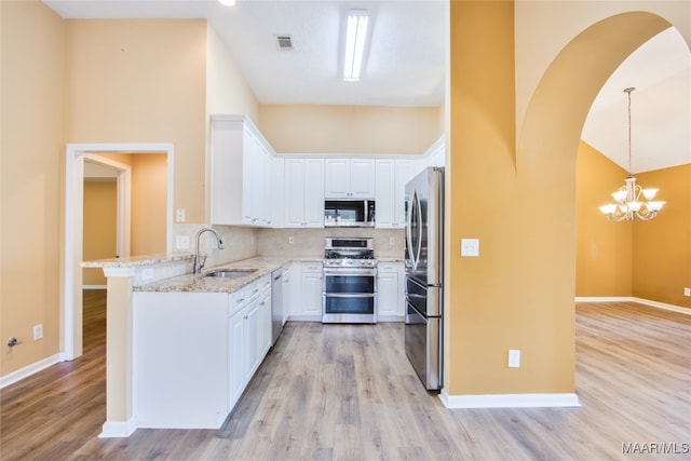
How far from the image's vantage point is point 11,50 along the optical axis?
2637 millimetres

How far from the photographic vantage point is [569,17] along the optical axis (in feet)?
6.41

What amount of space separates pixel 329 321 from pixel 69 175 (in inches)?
137

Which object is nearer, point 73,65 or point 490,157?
point 490,157

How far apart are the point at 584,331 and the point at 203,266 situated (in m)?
4.90

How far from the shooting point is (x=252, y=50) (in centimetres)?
363

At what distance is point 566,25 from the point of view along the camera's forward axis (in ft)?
6.50

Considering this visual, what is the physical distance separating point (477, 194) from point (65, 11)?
14.0ft

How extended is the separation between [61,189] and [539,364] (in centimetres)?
467

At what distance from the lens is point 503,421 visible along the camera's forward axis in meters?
2.17

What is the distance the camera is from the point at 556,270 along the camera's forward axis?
241cm

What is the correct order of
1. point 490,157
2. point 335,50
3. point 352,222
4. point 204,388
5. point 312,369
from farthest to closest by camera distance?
1. point 352,222
2. point 335,50
3. point 312,369
4. point 490,157
5. point 204,388

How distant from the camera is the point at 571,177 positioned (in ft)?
7.98

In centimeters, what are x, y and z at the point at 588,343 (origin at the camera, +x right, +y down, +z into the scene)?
(297, 138, 373)

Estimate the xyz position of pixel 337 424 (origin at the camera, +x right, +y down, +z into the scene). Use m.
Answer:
(-0.06, 1.34, 2.11)

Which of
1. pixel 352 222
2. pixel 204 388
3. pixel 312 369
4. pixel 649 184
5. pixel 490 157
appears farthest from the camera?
pixel 649 184

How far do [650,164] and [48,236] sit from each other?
29.9 ft

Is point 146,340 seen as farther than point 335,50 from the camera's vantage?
No

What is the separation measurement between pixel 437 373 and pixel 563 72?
2.44m

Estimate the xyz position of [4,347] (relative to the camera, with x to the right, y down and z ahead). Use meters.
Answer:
(-2.87, 0.98, 2.58)

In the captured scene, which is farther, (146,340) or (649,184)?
(649,184)

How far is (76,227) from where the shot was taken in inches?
124

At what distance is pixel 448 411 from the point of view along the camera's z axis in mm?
2285
